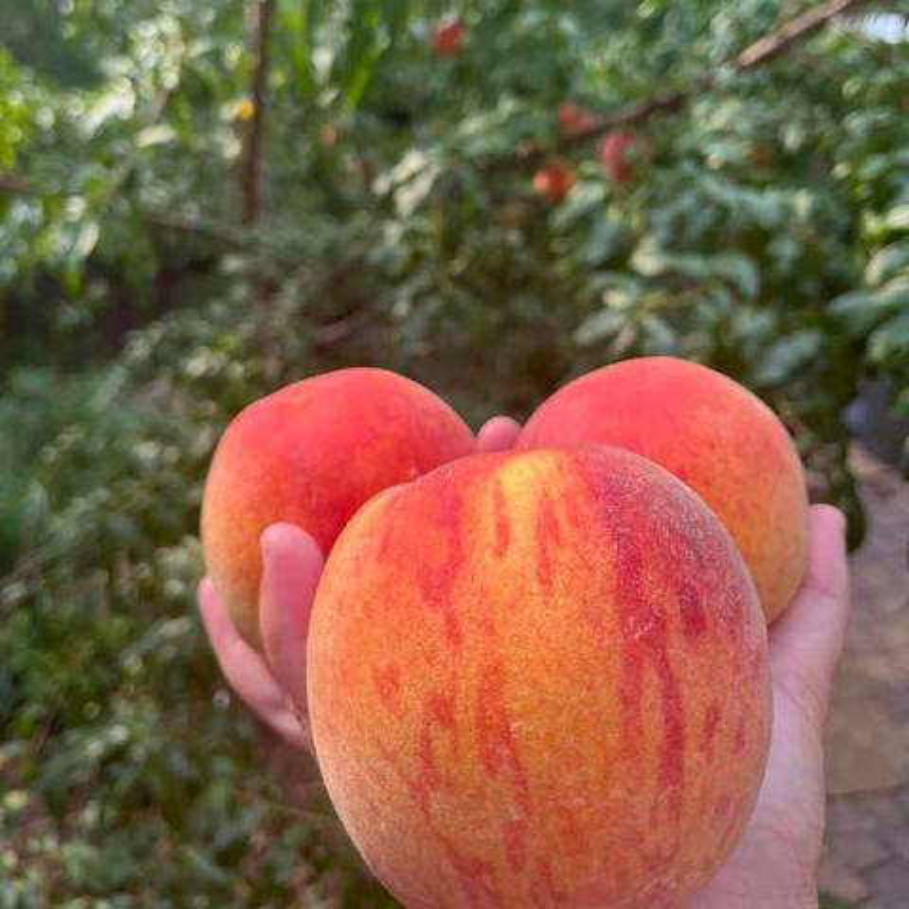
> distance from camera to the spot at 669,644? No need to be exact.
about 31 cm
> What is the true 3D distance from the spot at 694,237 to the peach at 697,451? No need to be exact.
about 21 cm
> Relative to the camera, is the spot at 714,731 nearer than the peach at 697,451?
yes
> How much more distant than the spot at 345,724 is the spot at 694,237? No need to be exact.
about 24 cm
